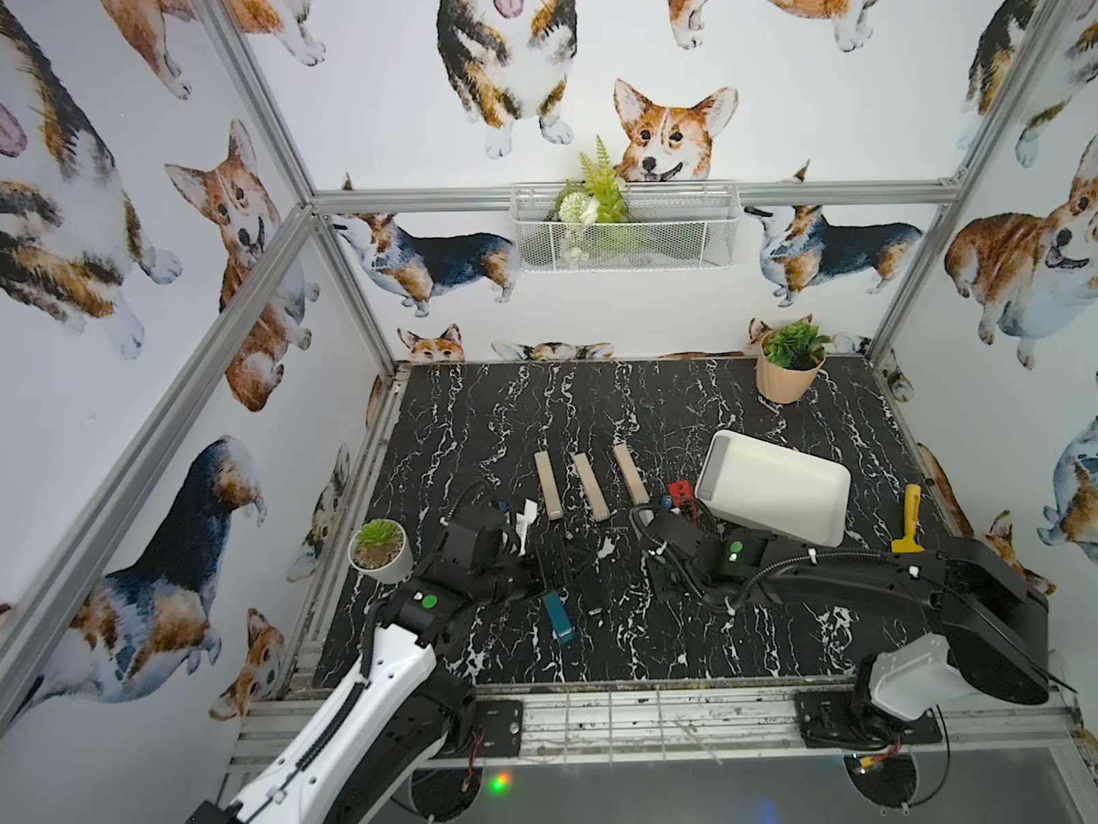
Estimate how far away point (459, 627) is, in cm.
56.5
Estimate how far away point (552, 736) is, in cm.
75.1
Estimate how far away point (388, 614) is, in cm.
54.4
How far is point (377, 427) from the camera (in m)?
1.175
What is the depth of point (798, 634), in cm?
84.1
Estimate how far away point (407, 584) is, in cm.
57.6
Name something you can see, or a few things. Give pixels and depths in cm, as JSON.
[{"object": "beige plier", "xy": [552, 491], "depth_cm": 98.6}, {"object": "small white potted succulent", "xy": [381, 550], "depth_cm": 84.8}, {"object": "black plier", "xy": [583, 560], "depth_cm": 72.4}]
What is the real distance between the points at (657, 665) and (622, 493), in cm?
31.6
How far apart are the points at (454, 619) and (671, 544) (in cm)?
26.1
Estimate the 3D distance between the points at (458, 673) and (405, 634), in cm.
33.7
